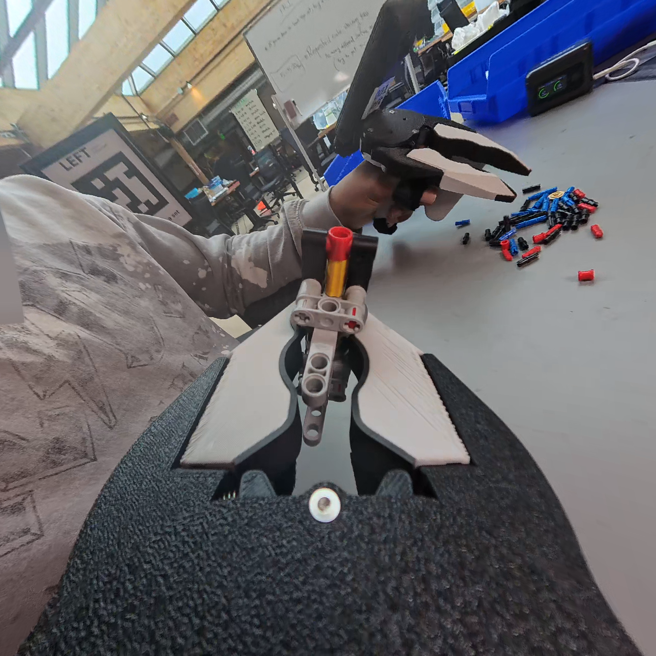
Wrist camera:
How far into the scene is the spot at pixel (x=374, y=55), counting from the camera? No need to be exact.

Approximately 23 cm.

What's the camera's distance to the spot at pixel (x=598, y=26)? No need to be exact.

The depth is 42 cm.

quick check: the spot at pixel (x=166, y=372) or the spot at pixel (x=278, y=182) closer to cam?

I'd say the spot at pixel (x=166, y=372).

